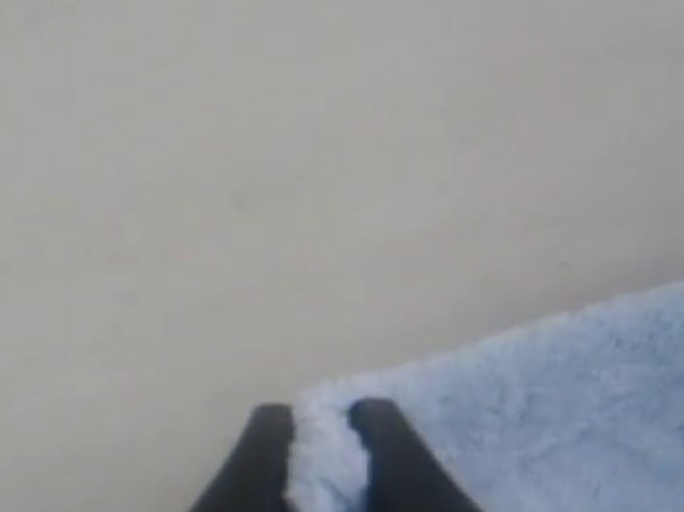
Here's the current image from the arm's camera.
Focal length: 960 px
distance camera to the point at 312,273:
0.308 m
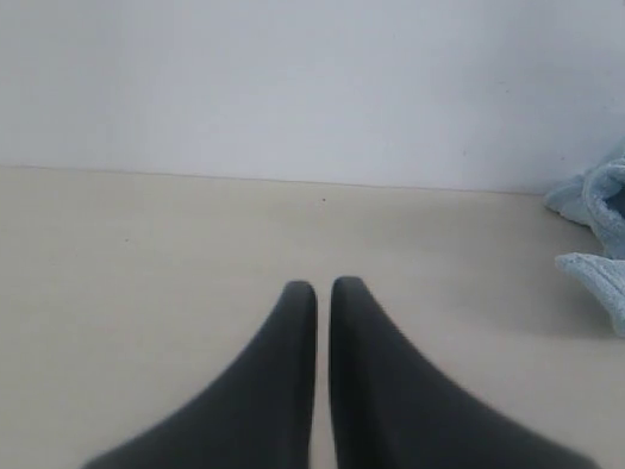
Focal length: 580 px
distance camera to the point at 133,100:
0.667 m
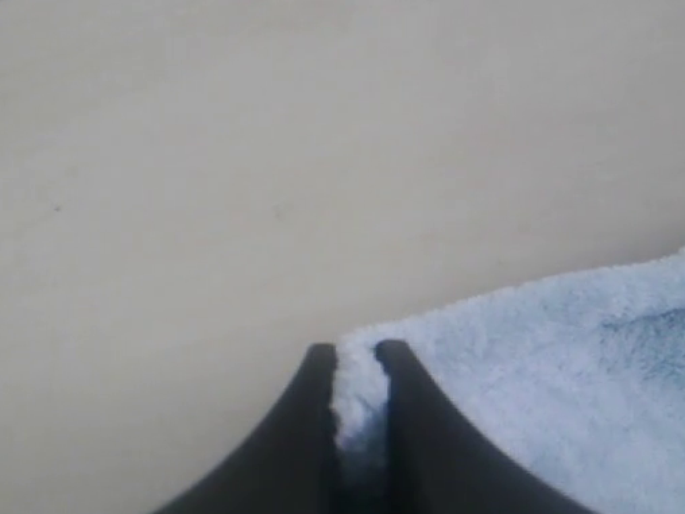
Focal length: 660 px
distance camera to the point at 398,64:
0.321 m
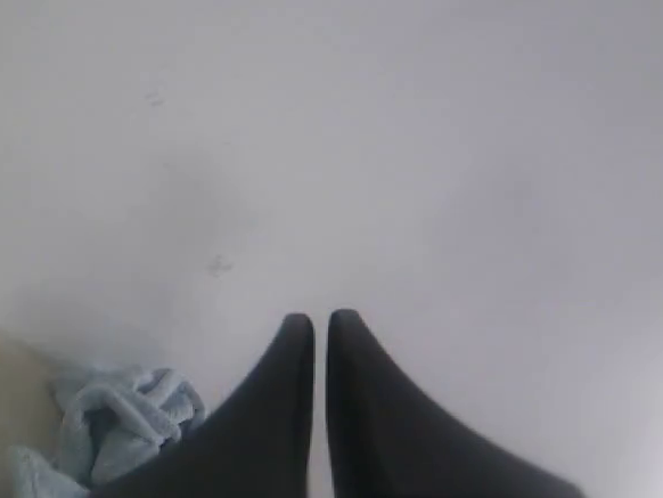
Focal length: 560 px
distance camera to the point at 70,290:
0.689 m
